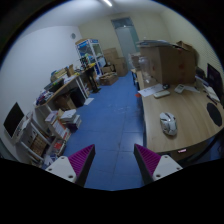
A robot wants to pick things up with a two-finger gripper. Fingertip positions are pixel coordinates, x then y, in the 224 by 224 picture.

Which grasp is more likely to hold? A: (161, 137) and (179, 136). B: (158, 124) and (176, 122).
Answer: B

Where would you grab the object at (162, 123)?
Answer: [[159, 125], [176, 122]]

